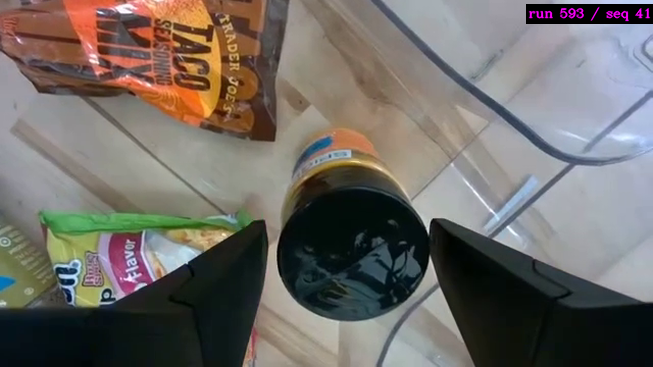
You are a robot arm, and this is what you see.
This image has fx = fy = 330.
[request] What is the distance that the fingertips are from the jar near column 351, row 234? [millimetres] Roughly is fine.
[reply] ~15 millimetres
